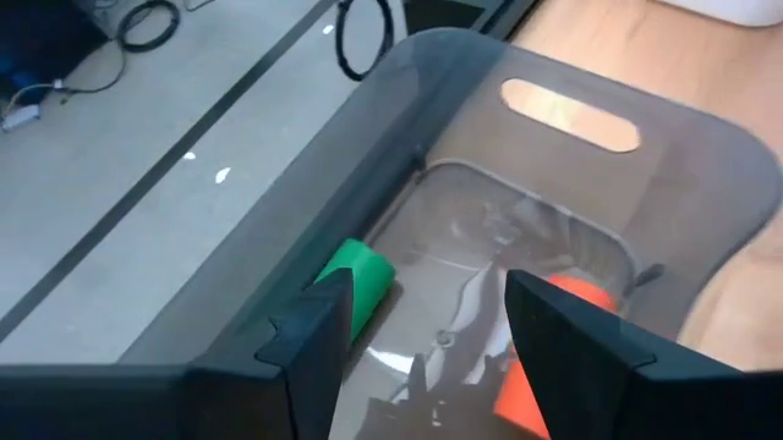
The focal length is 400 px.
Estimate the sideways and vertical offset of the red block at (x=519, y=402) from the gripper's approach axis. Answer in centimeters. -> right 3.6 cm and down 5.7 cm
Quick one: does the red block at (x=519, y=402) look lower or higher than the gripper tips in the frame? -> lower
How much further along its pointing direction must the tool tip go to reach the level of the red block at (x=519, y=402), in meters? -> 0.018 m
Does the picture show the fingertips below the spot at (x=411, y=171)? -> yes
